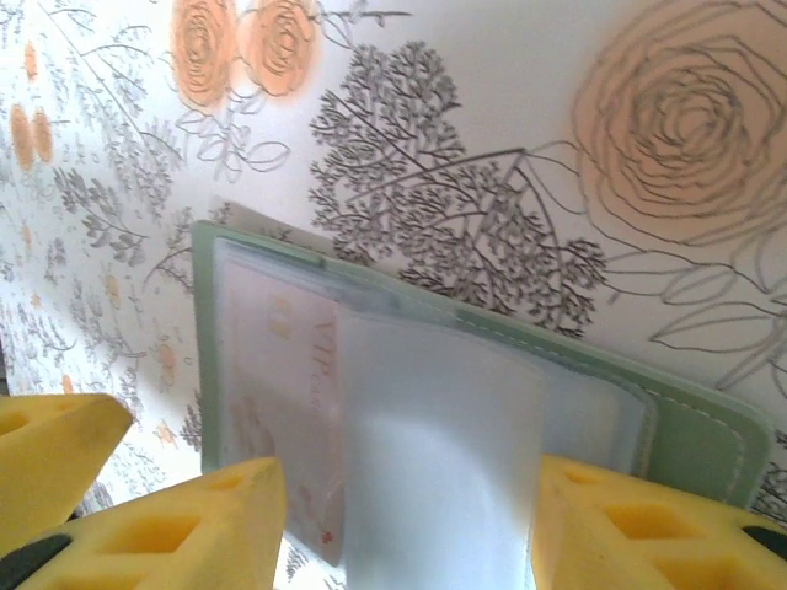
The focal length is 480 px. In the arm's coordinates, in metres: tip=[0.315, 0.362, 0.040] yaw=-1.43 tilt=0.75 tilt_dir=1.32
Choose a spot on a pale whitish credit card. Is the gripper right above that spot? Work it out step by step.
Pale whitish credit card: pixel (437, 418)
Going straight down, the gripper lands at: (451, 445)
Offset right in the picture ≈ -0.004 m
Offset up in the picture ≈ 0.006 m
Picture right, in the arm's axes = (cos(yaw), sin(yaw)) = (cos(-1.43), sin(-1.43)) = (0.140, -0.990)
Picture up, in the arm's axes = (-sin(yaw), cos(yaw)) = (0.990, 0.140)
Move = offset right × picture right + offset up × picture up = -0.004 × (0.140, -0.990) + 0.006 × (0.990, 0.140) = (0.005, 0.005) m
New position = tip + move = (0.315, 0.362) + (0.005, 0.005) = (0.320, 0.367) m
Distance to move = √(0.005² + 0.005²) = 0.007 m
Lined up (within 0.02 m)? 0.007 < 0.02, so yes
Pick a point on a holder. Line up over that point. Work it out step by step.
Holder: pixel (695, 430)
Going straight down, the gripper lands at: (451, 445)
Offset right in the picture ≈ 0.045 m
Offset up in the picture ≈ 0.015 m
Picture right, in the arm's axes = (cos(yaw), sin(yaw)) = (cos(-1.43), sin(-1.43)) = (0.140, -0.990)
Picture up, in the arm's axes = (-sin(yaw), cos(yaw)) = (0.990, 0.140)
Move = offset right × picture right + offset up × picture up = 0.045 × (0.140, -0.990) + 0.015 × (0.990, 0.140) = (0.021, -0.042) m
New position = tip + move = (0.315, 0.362) + (0.021, -0.042) = (0.336, 0.320) m
Distance to move = √(0.021² + (-0.042)²) = 0.047 m
Lined up to begin with (within 0.02 m)? 0.047 ≥ 0.02, so no
